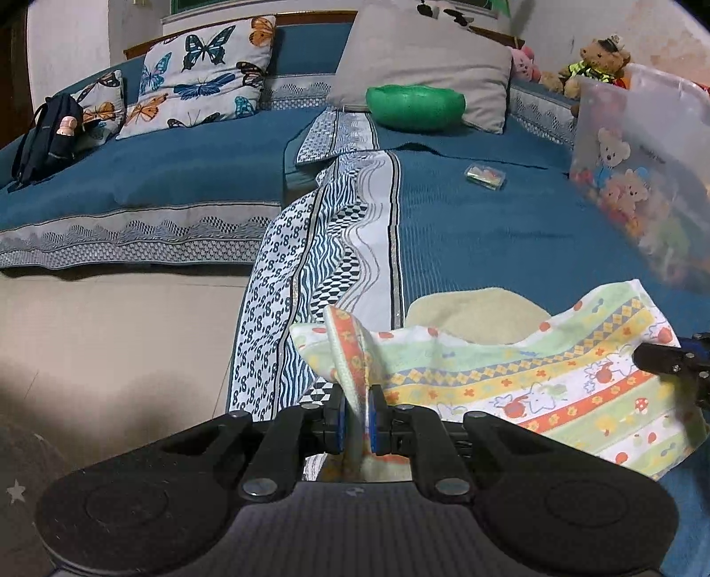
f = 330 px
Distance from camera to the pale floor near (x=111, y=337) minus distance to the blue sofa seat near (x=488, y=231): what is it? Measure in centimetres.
The pale floor near (x=111, y=337) sits 31.5 cm further back.
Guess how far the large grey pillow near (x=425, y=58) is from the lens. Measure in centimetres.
About 82.6 cm.
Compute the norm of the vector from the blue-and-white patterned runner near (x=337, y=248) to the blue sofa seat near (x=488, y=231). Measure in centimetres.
That's roughly 18.7 cm.
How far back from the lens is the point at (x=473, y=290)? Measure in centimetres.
The camera is 28.3 cm from the point at (x=473, y=290).
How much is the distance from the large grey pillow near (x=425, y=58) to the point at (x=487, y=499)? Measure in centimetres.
Around 118.0 cm.
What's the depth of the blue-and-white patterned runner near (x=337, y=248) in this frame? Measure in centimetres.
About 34.7 cm from the camera.
